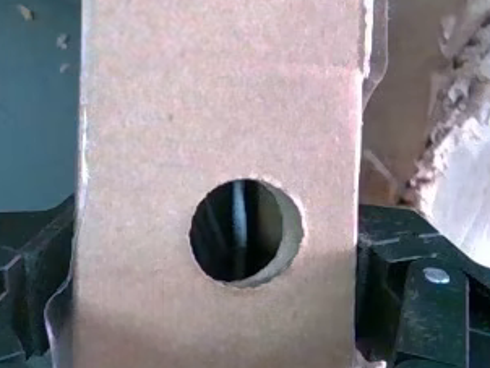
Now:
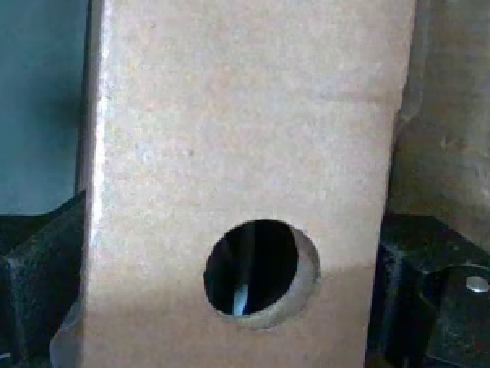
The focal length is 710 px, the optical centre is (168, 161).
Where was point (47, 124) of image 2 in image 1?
hidden
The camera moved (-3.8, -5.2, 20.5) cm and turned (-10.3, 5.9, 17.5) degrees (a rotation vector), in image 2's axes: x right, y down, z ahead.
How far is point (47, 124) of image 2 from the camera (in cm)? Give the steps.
Same point in image 1: hidden, so can't triangulate
Estimated depth ~ 26.2 cm
